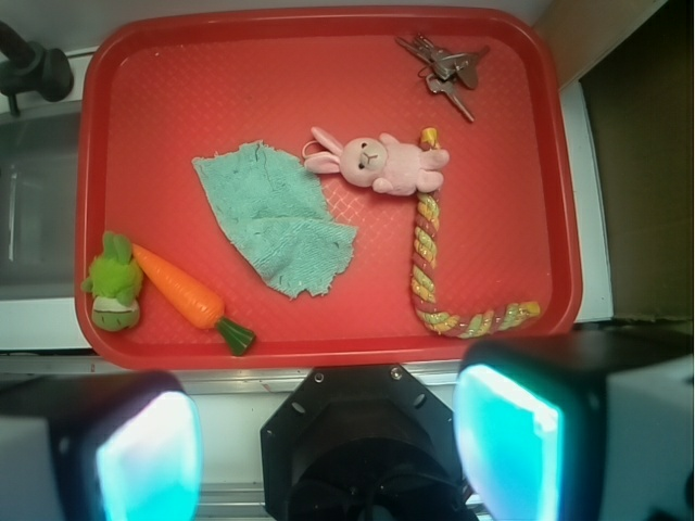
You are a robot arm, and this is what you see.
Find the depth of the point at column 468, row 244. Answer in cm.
29.8 centimeters.

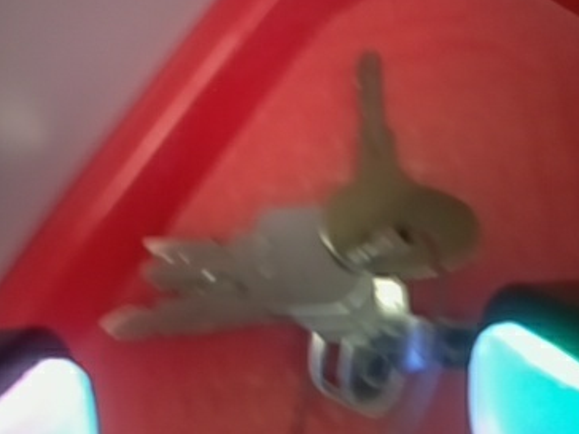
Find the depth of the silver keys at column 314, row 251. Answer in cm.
10.8 centimeters.

